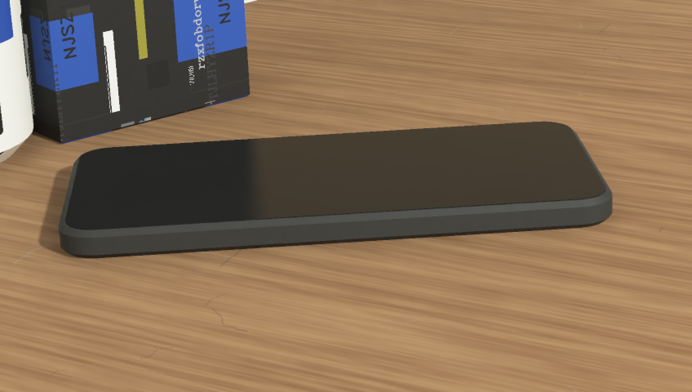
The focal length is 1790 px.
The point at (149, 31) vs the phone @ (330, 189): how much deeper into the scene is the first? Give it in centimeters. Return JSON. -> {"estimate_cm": 8.4}
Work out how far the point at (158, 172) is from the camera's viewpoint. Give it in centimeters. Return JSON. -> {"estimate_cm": 51.6}
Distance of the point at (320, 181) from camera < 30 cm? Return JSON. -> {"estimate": false}
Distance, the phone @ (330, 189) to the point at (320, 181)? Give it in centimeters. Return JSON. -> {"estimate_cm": 0.8}
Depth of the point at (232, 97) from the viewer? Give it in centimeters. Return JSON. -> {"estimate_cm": 60.8}
